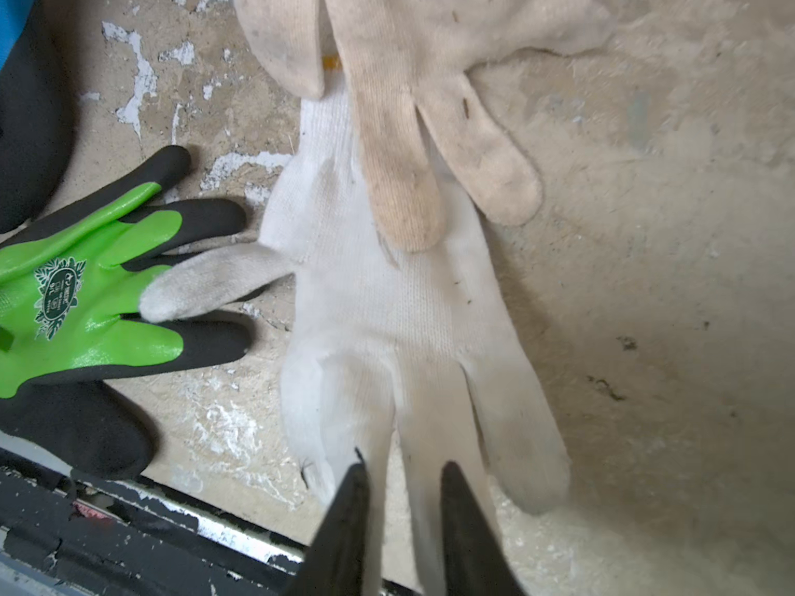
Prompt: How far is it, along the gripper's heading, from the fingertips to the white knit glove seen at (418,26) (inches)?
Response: 4 inches

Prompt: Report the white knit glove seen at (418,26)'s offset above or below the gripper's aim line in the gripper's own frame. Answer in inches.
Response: 4 inches up

